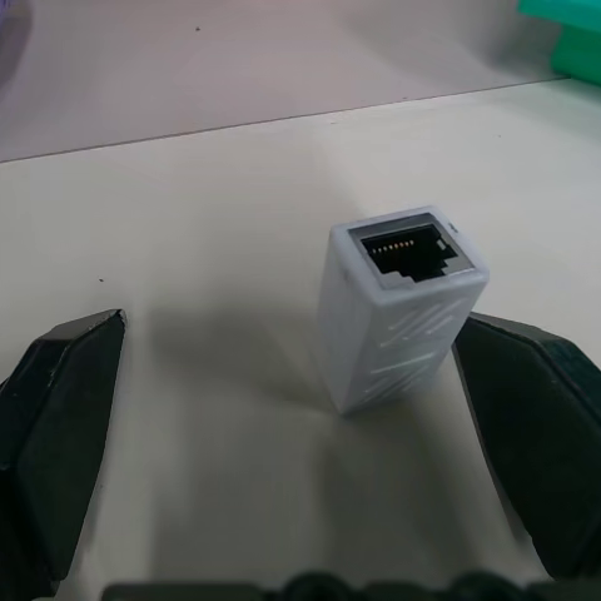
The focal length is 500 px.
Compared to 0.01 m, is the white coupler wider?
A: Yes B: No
A
